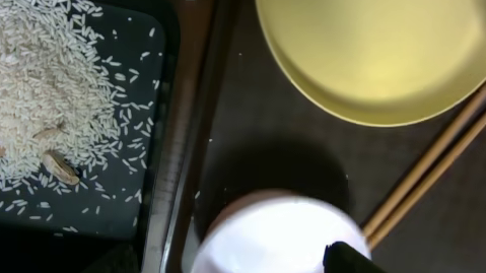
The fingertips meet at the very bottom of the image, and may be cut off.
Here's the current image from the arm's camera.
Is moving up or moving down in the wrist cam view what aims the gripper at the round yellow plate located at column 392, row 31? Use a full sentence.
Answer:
Going by the hand-eye camera, the hand must shift toward the round yellow plate up.
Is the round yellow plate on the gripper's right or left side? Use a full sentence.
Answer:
To grasp the round yellow plate, the jaws have to slide right.
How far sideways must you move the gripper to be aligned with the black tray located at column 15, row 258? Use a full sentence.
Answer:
The lateral move that lines the hand up with the black tray located at column 15, row 258 is 14.0cm left.
